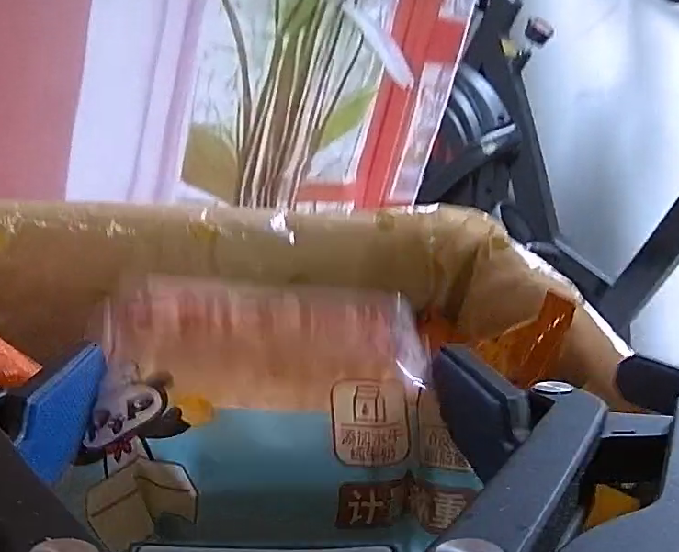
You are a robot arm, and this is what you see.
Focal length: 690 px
(1) How far does the camera sit from the point at (41,110)? Answer in metres.
Solution: 0.393
(2) Assess if the point at (489,169) is at a larger distance from the camera than the point at (155,467). Yes or no?
Solution: yes
(3) From the camera's viewpoint, is the point at (381,150) closer in than the point at (471,72)? Yes or no?
Solution: yes
(4) Given 2 metres, is the point at (602,209) nearer the camera than that? Yes or no?
Solution: yes
